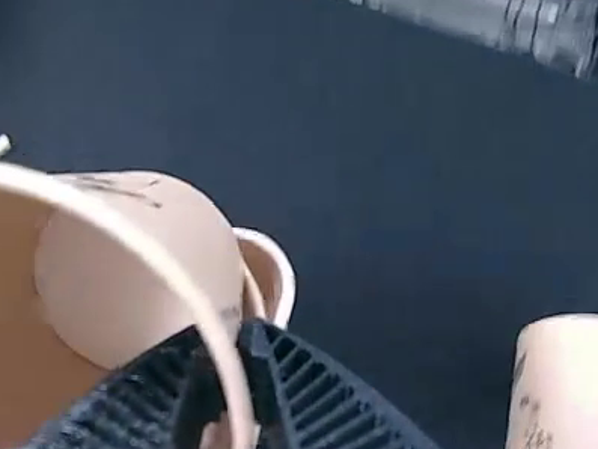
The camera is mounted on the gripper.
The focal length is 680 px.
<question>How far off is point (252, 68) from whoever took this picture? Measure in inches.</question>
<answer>15.7 in.</answer>
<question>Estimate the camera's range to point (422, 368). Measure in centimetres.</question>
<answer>33.6 cm.</answer>
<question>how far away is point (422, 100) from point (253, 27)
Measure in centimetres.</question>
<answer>11.0 cm.</answer>
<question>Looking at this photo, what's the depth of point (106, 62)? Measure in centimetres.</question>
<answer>39.3 cm.</answer>
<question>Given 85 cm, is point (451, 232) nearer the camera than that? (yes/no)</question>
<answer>Yes.</answer>
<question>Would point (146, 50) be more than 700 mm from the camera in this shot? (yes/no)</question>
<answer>No.</answer>
